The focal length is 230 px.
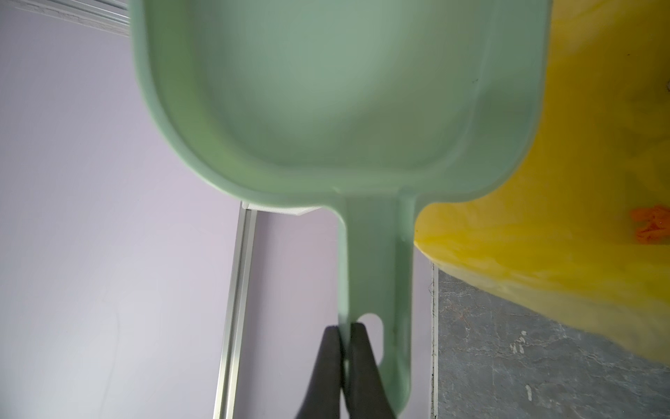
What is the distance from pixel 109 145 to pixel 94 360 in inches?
12.39

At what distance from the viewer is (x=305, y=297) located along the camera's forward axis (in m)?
0.46

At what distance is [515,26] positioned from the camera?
101 millimetres

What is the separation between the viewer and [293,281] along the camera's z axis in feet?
1.50

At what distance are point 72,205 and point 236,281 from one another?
27.1 centimetres

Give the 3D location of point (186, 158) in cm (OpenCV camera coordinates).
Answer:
(-4.0, -1.2, 6.2)

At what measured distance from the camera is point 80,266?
14.30 inches

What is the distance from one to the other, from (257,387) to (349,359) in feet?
1.47

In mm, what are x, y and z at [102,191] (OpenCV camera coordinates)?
(-382, -23, 379)

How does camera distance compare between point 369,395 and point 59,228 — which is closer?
point 369,395

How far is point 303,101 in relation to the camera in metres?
0.09

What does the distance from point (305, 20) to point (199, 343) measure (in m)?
0.48

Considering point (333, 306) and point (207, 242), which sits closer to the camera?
point (207, 242)

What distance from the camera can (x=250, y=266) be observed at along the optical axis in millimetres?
410

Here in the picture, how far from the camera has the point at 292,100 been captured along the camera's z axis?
0.09m

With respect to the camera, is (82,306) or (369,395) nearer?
(369,395)

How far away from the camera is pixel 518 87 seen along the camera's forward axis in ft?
0.33

